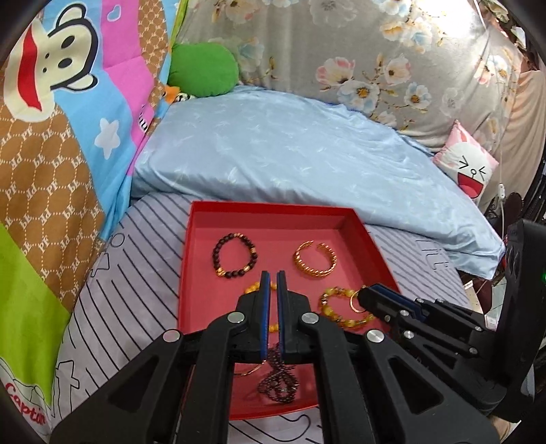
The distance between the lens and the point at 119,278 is 19.9 cm.
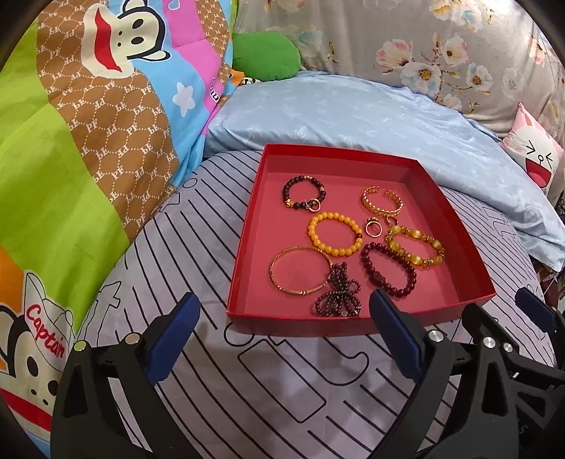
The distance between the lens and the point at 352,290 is 18.6 cm.
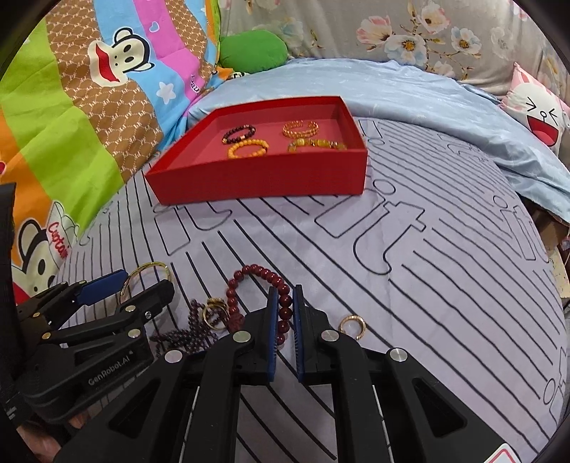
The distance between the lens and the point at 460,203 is 18.8 cm.
